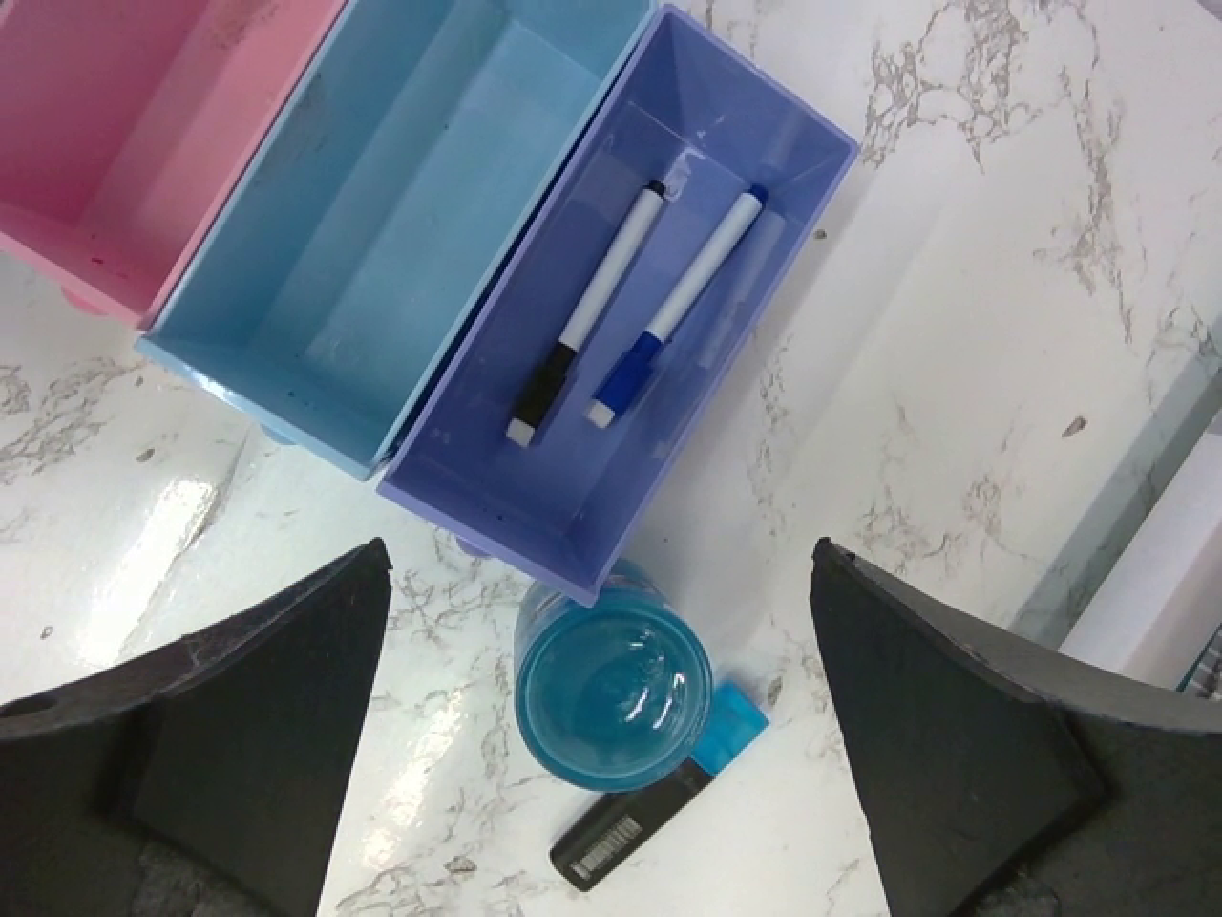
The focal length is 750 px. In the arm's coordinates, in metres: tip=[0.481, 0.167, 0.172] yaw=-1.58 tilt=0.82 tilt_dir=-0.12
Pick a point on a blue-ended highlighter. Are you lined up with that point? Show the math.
Blue-ended highlighter: pixel (634, 367)
Where the gripper would land if lowered straight down: (554, 495)
Gap right in the picture ≈ 0.031 m
Gap up in the picture ≈ 0.050 m
Picture right, in the arm's axes = (cos(yaw), sin(yaw)) = (cos(-1.58), sin(-1.58)) = (-0.009, -1.000)
Picture up, in the arm's axes = (-sin(yaw), cos(yaw)) = (1.000, -0.009)
Move = gap right × picture right + gap up × picture up = 0.031 × (-0.009, -1.000) + 0.050 × (1.000, -0.009) = (0.050, -0.031) m
Goal = tip + move = (0.481, 0.167) + (0.050, -0.031) = (0.531, 0.136) m
Distance to move = √(0.050² + (-0.031)²) = 0.059 m
Lined up (within 0.02 m)? 0.059 ≥ 0.02, so no
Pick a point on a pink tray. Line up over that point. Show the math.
Pink tray: pixel (138, 104)
Where the gripper would land if lowered straight down: (554, 495)
Gap right in the picture ≈ -0.149 m
Gap up in the picture ≈ 0.144 m
Picture right, in the arm's axes = (cos(yaw), sin(yaw)) = (cos(-1.58), sin(-1.58)) = (-0.009, -1.000)
Picture up, in the arm's axes = (-sin(yaw), cos(yaw)) = (1.000, -0.009)
Move = gap right × picture right + gap up × picture up = -0.149 × (-0.009, -1.000) + 0.144 × (1.000, -0.009) = (0.145, 0.148) m
Goal = tip + move = (0.481, 0.167) + (0.145, 0.148) = (0.626, 0.315) m
Distance to move = √(0.145² + 0.148²) = 0.207 m
Lined up to begin with (within 0.02 m)? 0.207 ≥ 0.02, so no
